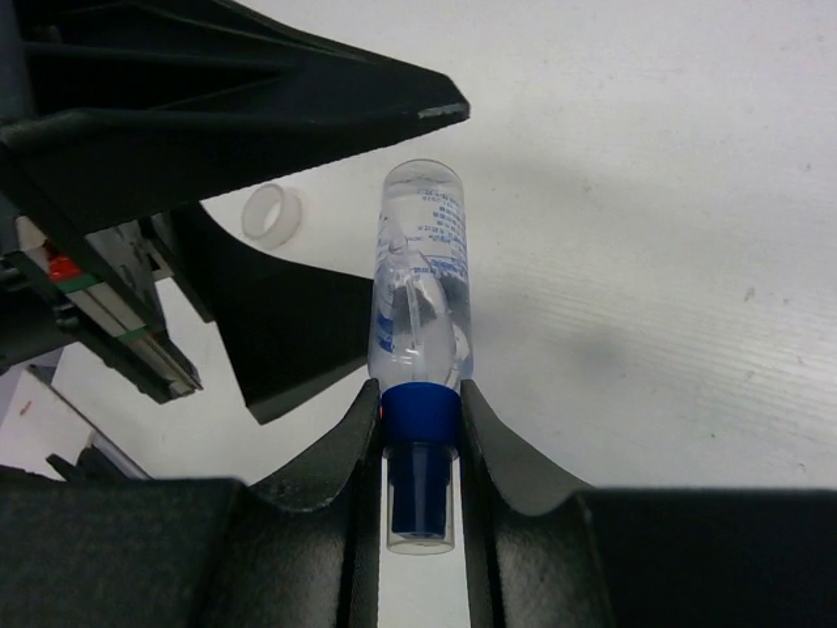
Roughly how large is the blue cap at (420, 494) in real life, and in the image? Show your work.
Physical span ~ 2.2 cm
Edge pixels: (420, 444), (420, 538)
Apparent span = 538 - 444 = 94 px
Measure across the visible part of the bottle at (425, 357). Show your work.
Physical span ~ 2.9 cm
Edge pixels: (369, 357), (471, 357)
Apparent span = 471 - 369 = 102 px
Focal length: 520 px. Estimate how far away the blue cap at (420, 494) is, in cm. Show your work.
Distance from the camera = focal length * physical span / apparent span = 520 * 2.2 / 94 = 12.2 cm
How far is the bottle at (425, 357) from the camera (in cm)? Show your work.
Distance from the camera = focal length * physical span / apparent span = 520 * 2.9 / 102 = 14.8 cm
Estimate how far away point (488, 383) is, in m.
0.298
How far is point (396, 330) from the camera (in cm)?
14.6
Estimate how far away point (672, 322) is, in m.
0.253
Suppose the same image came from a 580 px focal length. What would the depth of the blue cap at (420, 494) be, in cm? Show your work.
Distance from the camera = focal length * physical span / apparent span = 580 * 2.2 / 94 = 13.6 cm
